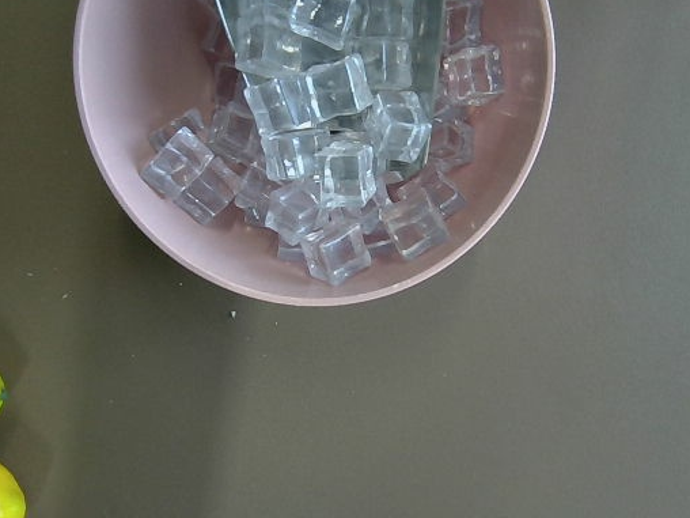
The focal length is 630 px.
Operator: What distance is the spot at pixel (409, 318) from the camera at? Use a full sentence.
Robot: From the lens, the spot at pixel (409, 318) is about 0.370 meters away.
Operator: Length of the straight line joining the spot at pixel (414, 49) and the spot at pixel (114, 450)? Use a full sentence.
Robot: Taking depth into account, the spot at pixel (414, 49) and the spot at pixel (114, 450) are 0.288 meters apart.
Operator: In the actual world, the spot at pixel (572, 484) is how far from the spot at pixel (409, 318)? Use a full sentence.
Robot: A string stretched from the spot at pixel (572, 484) to the spot at pixel (409, 318) would measure 0.142 meters.
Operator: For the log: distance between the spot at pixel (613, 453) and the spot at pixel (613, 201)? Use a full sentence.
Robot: Measured in 3D, the distance from the spot at pixel (613, 453) to the spot at pixel (613, 201) is 0.151 meters.
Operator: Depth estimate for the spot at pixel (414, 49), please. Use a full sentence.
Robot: The camera sees the spot at pixel (414, 49) at a depth of 0.270 meters.
